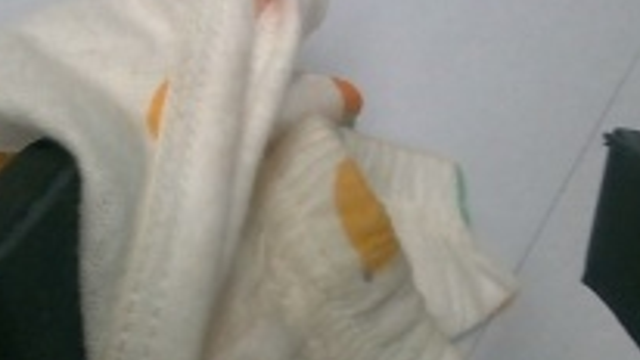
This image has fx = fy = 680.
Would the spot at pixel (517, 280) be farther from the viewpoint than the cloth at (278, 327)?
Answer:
Yes.
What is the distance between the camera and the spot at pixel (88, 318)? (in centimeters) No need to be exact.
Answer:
Approx. 8 centimeters.
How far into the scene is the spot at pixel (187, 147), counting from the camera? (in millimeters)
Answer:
Approx. 88 millimeters.
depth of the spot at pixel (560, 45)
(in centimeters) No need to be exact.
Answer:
Approx. 20 centimeters.
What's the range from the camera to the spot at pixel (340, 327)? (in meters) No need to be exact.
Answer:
Approx. 0.10 meters.
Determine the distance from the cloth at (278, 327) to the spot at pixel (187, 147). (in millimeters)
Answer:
Approx. 30 millimeters.
